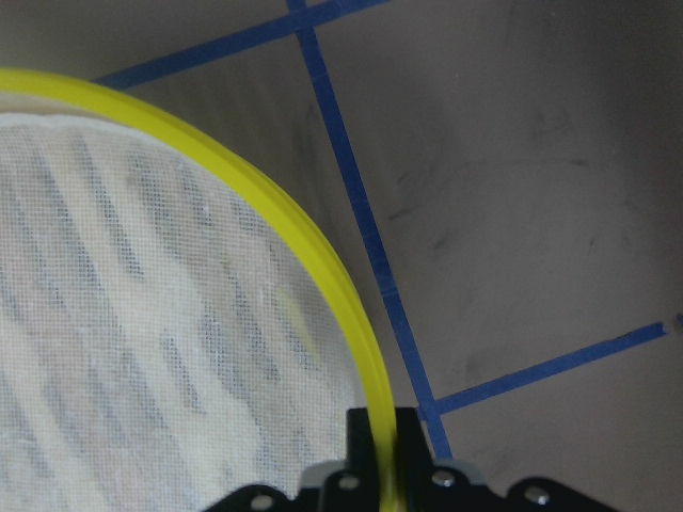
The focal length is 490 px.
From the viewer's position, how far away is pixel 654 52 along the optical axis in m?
0.285

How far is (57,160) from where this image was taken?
0.190 metres

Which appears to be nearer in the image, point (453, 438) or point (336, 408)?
point (336, 408)

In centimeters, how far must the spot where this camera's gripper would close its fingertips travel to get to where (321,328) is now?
5.8

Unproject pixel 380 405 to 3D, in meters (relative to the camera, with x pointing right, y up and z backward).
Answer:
(0.009, -0.044, -0.142)

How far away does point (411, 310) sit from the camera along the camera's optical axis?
0.292 m

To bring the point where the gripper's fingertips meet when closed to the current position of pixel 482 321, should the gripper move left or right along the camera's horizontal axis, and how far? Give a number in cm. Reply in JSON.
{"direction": "right", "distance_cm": 7.0}

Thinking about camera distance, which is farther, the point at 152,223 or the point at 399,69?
the point at 399,69

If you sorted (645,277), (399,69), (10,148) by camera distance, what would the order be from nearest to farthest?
1. (10,148)
2. (399,69)
3. (645,277)

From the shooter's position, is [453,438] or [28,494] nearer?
[28,494]

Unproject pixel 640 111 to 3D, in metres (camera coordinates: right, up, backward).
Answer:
(0.172, 0.083, -0.288)

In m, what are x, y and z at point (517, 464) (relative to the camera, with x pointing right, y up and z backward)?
(0.105, -0.132, -0.307)

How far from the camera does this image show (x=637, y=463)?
0.312 metres

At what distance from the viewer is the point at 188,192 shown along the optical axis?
0.195m

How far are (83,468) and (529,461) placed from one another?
251 millimetres

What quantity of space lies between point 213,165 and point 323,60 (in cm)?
16.9

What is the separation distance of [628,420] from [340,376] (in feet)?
0.698

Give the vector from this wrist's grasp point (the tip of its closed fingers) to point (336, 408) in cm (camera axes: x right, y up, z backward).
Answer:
(-1.6, -0.7, -5.2)

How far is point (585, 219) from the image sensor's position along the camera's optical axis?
29.3 cm

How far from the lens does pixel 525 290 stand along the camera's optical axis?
29.6 cm

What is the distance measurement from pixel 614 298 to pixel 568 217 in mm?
58

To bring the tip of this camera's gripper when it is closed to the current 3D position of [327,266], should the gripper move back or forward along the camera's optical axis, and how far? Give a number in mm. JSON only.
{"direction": "back", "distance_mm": 23}

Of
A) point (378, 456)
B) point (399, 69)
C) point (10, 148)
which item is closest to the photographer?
point (378, 456)

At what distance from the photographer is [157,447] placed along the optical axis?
0.232 meters

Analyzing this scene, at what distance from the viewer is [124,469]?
0.763 ft

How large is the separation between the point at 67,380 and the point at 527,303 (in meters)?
0.248

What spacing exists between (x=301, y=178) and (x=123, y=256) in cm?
10.8
